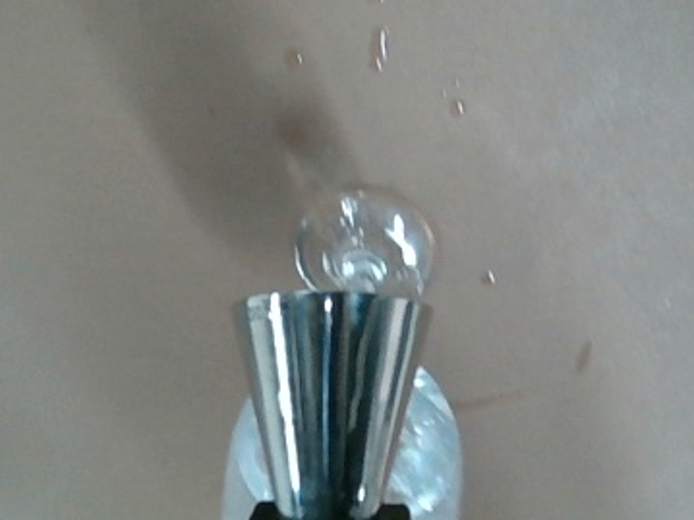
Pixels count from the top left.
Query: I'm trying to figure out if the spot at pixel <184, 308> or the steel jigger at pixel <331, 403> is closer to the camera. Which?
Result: steel jigger at pixel <331, 403>
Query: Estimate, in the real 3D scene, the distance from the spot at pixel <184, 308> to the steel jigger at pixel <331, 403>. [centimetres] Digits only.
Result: 27.1
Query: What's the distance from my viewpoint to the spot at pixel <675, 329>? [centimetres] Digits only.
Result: 37.7
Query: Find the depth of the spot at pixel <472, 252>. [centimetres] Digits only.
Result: 36.5
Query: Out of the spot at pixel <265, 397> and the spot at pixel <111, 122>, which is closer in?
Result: spot at pixel <265, 397>
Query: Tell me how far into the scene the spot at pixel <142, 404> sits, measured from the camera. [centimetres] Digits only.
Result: 43.0
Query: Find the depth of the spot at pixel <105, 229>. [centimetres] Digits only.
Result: 37.3
